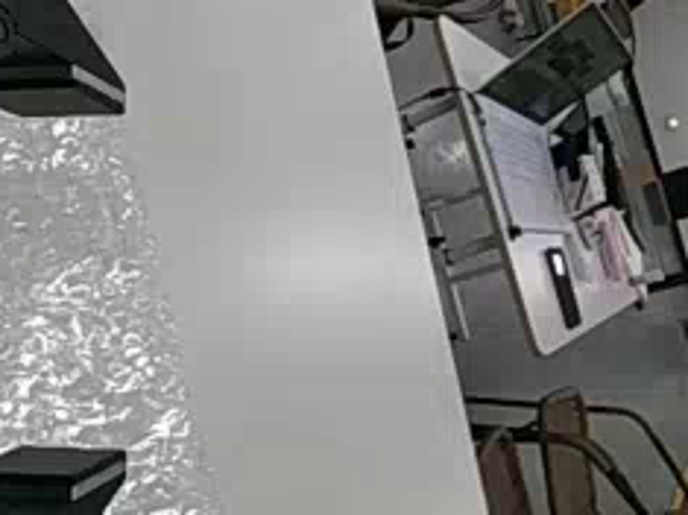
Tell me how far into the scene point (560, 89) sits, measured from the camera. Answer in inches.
approximately 47.4 inches
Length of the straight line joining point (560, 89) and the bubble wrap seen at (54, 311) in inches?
approximately 45.0 inches
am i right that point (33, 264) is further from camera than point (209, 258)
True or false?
false
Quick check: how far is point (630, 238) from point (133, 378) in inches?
approximately 68.1 inches
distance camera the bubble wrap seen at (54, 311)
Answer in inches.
approximately 10.0 inches
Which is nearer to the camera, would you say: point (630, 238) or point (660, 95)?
point (630, 238)
